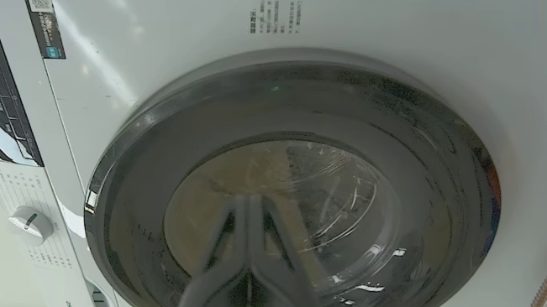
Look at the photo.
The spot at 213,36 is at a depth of 39.0 cm.
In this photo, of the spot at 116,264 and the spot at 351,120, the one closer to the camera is the spot at 351,120.
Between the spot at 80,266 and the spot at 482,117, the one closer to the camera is the spot at 482,117.
